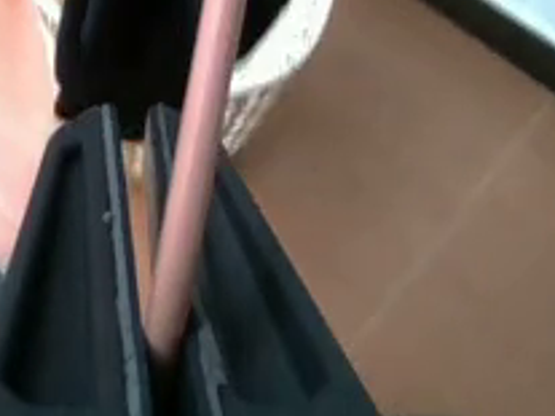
Estimate how far from the lens the spot at (309, 130) is.
[A] 1.47 metres [B] 6.77 metres [C] 3.16 metres
A
Is the camera more than 2 metres away from the spot at (382, 264)?
[A] Yes [B] No
B
How far from the spot at (390, 162) is the spot at (41, 84)?
[A] 1.19 metres [B] 0.14 metres [C] 0.29 metres [D] 0.58 metres
D
How far back from the lens is the spot at (379, 283)?
[A] 2.65 metres [B] 0.74 metres [C] 1.40 metres
C
Report the depth value at the spot at (41, 84).
[A] 1.41 metres [B] 0.76 metres
A
Compute the depth of the spot at (411, 162) in camera coordinates.
[A] 1.51 metres [B] 0.76 metres
A
The spot at (443, 411) closer than 2.1 metres to the lens?
[A] Yes [B] No
A
Can you tell how far the spot at (390, 162) is from the camera?
[A] 6.44 metres [B] 1.50 metres [C] 3.11 metres [D] 13.37 metres
B
